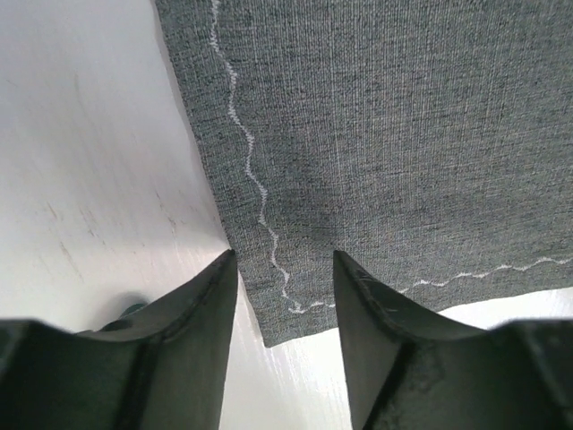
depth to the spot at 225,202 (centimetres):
14.7
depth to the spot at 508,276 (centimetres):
18.4
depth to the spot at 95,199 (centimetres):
14.1
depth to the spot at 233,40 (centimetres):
11.7
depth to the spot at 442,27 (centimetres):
12.1
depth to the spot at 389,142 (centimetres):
14.1
